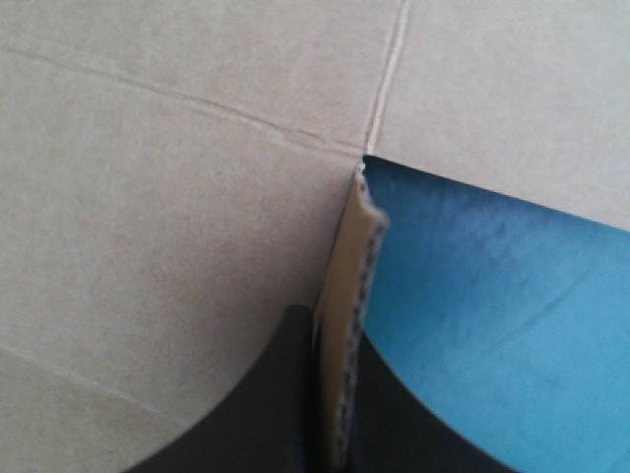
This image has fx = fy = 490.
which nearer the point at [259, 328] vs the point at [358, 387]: The point at [358, 387].
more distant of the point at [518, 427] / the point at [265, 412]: The point at [518, 427].
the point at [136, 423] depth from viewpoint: 191 mm.
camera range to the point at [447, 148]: 171 mm.
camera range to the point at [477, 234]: 174 mm.
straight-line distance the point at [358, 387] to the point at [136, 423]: 143 mm.
